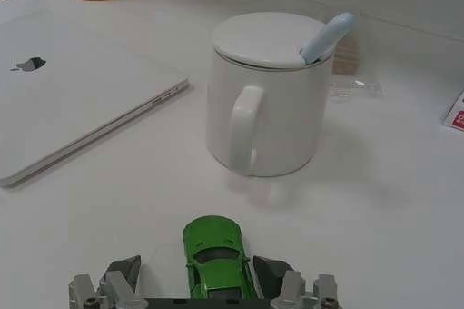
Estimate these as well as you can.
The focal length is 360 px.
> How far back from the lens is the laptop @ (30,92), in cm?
36.2 cm
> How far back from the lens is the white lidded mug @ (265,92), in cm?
22.4 cm
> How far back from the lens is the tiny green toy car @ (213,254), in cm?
21.0 cm
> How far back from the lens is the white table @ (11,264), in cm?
23.2 cm
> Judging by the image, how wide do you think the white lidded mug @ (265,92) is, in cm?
8.3 cm
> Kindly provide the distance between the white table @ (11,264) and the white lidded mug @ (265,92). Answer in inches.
7.8 in
